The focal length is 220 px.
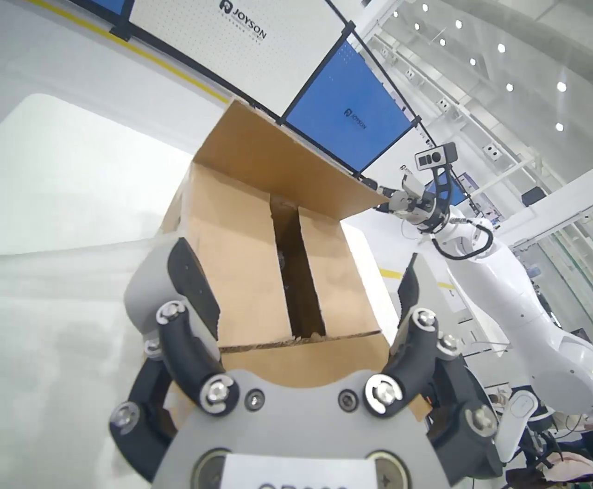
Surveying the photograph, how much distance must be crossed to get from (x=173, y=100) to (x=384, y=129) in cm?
237.1

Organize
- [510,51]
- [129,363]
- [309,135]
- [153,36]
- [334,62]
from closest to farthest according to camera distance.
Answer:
[129,363] → [153,36] → [334,62] → [309,135] → [510,51]

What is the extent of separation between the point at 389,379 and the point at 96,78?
6.458 ft

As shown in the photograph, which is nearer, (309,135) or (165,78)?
(165,78)

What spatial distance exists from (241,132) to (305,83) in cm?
240.7

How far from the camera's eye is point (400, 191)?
0.402 metres

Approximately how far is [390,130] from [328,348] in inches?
126.32

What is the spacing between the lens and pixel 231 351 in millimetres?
196

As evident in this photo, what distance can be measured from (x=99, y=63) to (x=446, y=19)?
7350 mm

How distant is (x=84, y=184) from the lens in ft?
1.081

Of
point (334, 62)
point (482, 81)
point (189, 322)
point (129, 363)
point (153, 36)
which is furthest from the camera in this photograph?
point (482, 81)

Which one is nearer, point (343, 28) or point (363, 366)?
point (363, 366)

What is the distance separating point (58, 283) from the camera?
254 millimetres

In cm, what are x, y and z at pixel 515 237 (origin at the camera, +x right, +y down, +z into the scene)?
(560.6, -19.6, 551.3)

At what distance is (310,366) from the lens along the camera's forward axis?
24.0 cm

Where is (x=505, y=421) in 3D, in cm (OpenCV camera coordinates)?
(132.6, 115.6, 128.7)

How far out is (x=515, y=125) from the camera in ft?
17.601

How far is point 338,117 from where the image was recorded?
2524 mm

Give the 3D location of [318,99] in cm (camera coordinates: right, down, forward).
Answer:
(17.3, -154.7, 230.8)

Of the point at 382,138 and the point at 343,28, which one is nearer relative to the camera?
the point at 343,28

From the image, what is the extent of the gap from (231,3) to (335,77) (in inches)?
42.37

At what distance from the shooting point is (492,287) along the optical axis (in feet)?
1.252

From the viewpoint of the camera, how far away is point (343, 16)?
1758 millimetres
